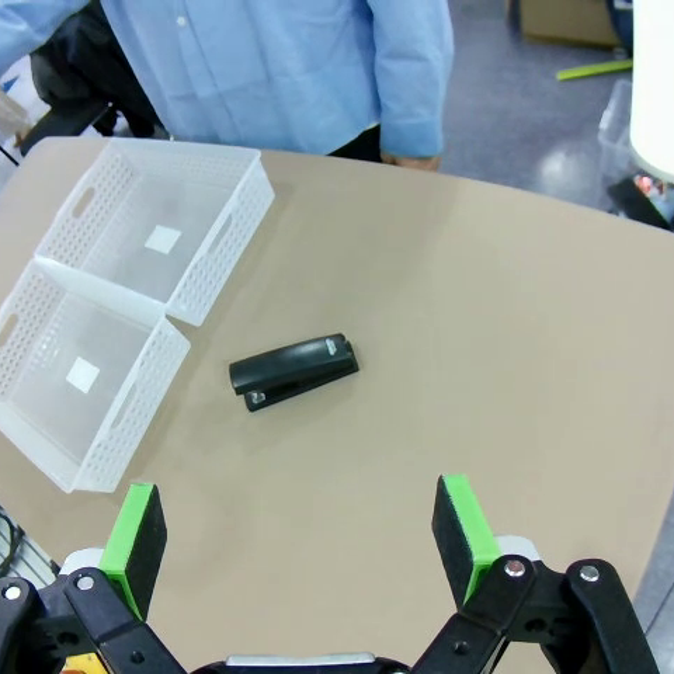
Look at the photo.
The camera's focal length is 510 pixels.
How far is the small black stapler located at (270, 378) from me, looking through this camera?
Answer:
46.4 cm
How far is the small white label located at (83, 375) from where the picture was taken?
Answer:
61.8 cm
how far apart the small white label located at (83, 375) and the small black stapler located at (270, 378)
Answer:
29.2 cm
